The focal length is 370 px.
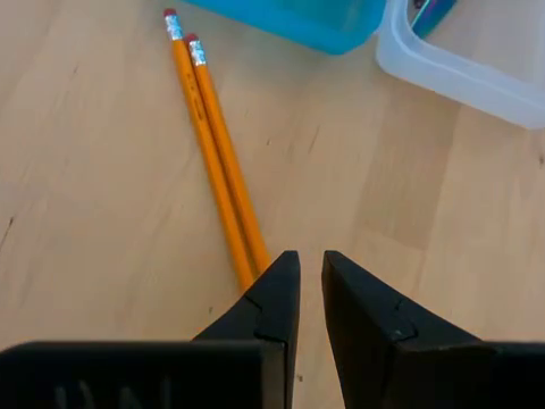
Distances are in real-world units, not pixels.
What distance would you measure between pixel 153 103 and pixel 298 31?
0.280 ft

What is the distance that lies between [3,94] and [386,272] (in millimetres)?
219

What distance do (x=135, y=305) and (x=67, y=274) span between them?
1.37 inches

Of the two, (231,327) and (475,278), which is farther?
(475,278)

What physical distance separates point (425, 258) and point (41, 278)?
0.659 ft

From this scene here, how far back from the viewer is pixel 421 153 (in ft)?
0.733

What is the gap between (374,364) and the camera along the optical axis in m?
0.063

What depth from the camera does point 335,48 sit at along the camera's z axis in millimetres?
199

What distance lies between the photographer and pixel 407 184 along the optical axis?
0.218 meters

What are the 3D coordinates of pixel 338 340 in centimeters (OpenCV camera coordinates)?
(1.5, 3.1, 8.4)

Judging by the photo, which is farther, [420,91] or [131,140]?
[420,91]

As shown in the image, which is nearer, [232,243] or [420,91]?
[232,243]

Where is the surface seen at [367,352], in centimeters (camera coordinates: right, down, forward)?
(1.7, 2.7, 6.6)

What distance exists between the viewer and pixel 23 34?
189 mm

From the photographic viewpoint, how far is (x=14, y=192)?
0.175 meters

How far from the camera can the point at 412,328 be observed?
0.062m

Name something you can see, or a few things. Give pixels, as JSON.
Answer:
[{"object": "blue lid", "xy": [294, 17]}]

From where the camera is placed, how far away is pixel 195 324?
0.593 feet
